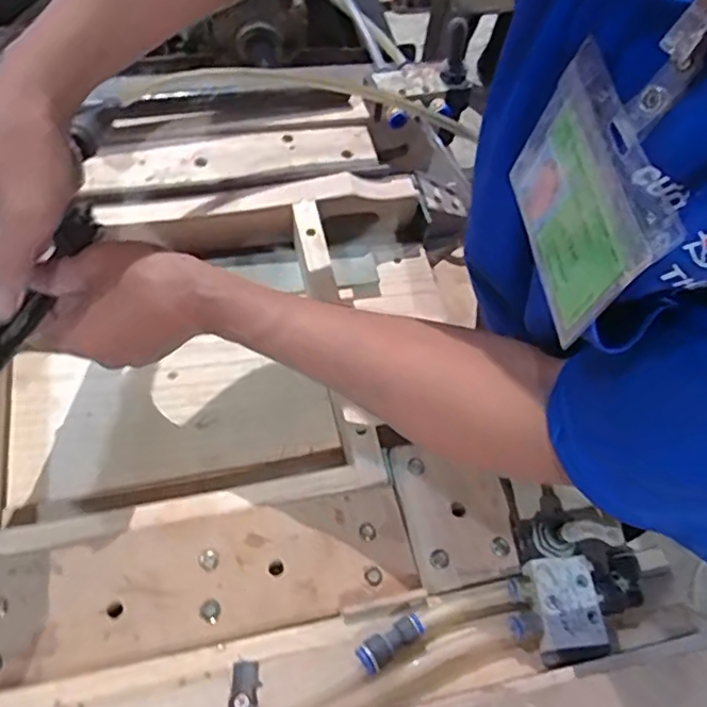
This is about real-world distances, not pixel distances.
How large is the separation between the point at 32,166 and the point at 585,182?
11.12 inches

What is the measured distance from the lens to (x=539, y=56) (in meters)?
0.29

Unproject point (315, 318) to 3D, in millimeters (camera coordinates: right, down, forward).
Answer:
(-23, -21, 392)

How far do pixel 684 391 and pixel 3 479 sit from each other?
1.518 feet

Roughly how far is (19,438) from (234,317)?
233 millimetres

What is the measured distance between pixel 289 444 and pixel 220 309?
0.16 metres

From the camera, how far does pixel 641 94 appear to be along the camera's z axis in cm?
22.3

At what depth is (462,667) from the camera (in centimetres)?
37.5

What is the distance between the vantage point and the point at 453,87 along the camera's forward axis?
0.62 metres

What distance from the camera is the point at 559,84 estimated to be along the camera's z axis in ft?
0.89

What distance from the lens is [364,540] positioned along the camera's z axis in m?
0.42

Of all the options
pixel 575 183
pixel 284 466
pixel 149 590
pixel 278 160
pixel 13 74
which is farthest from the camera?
pixel 278 160

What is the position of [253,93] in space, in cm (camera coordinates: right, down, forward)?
(-9.4, -24.6, 59.9)

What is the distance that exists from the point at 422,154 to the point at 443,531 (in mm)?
422

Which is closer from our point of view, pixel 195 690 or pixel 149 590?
pixel 195 690

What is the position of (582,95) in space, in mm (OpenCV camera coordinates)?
(93, -104, 256)

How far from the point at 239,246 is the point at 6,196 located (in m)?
0.29

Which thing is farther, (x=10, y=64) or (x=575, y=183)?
(x=10, y=64)

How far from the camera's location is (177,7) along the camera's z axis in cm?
38.1

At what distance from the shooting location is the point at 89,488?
478 mm

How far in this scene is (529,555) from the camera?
15.46 inches

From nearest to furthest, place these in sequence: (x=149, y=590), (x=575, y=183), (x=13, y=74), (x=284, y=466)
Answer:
(x=575, y=183)
(x=13, y=74)
(x=149, y=590)
(x=284, y=466)

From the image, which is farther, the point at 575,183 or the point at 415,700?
the point at 415,700
